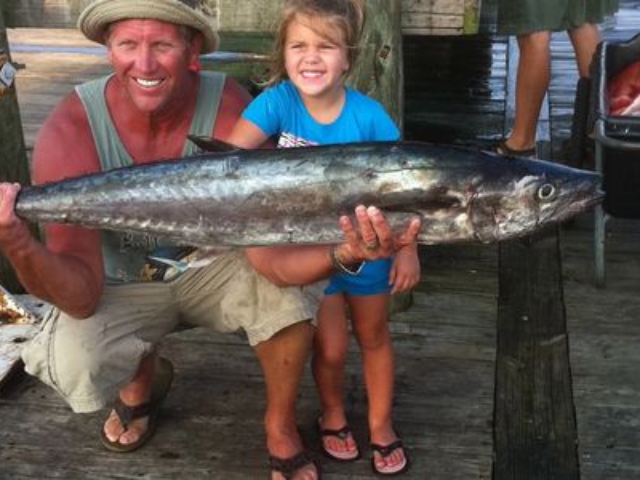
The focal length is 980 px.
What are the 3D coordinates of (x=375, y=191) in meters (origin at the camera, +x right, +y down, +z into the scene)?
(0.12, -0.10, 2.06)

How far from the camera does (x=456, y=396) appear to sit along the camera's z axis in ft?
9.53

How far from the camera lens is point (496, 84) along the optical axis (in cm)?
637

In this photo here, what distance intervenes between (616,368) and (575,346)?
177mm

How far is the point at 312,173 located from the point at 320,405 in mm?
1005

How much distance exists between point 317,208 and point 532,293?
1.64m

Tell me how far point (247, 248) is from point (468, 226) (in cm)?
57

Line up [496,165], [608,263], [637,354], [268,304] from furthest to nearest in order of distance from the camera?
1. [608,263]
2. [637,354]
3. [268,304]
4. [496,165]

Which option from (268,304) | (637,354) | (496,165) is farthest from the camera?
(637,354)

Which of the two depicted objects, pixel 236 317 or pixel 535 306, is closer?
pixel 236 317

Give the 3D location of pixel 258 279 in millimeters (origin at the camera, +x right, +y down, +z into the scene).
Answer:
(-155, 99, 2473)

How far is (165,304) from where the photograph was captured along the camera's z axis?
257 cm

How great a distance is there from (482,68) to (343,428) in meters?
4.59

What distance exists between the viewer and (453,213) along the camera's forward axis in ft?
6.72

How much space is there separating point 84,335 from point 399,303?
1.29 meters

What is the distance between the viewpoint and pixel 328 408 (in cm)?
265

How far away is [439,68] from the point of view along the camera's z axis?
681cm

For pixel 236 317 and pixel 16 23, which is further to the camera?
pixel 16 23

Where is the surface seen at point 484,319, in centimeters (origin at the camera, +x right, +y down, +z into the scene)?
(57, 27, 336)

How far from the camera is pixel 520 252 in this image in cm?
387

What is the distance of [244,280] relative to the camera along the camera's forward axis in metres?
2.50

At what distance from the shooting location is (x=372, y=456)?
262 cm

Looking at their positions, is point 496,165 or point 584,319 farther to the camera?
point 584,319
